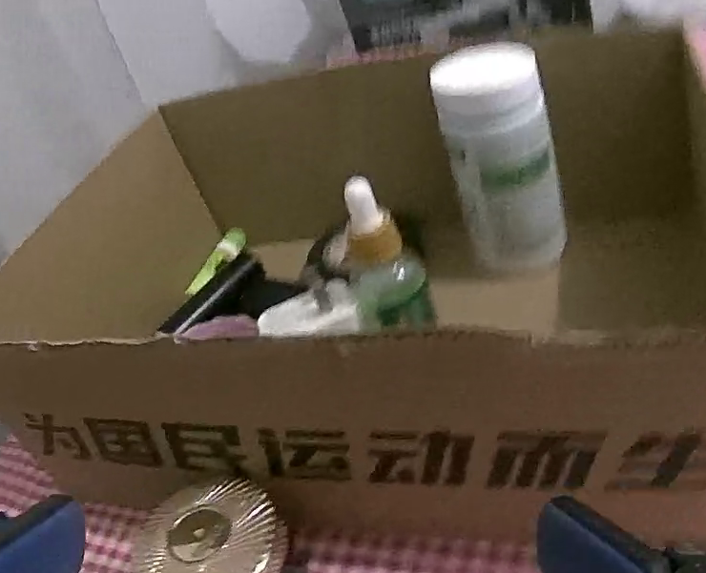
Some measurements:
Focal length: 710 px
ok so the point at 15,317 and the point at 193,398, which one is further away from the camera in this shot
The point at 15,317.
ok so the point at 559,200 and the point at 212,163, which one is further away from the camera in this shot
The point at 212,163.
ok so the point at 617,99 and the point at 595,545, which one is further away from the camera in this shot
The point at 617,99.
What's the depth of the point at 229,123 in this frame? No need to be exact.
0.43 metres.
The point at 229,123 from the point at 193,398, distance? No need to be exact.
0.24 metres.
